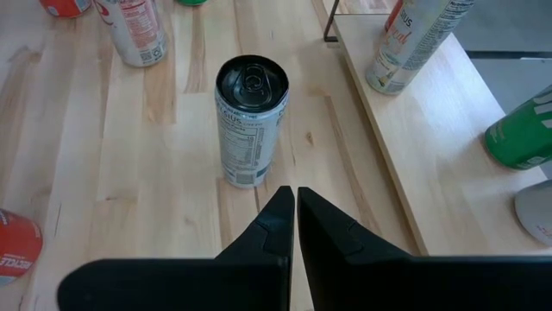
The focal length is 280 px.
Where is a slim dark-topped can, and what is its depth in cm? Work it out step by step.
Position in the image: (251, 121)
Opposite edges: (217, 121), (280, 121)
Apparent span = 280 − 217 = 63 px
Physical span ≈ 5.1 cm
Depth = focal length × physical span / apparent span = 280 × 5.1 / 63 = 22.7 cm
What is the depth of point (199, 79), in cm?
40.0
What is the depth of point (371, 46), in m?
0.410
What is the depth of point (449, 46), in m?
0.435
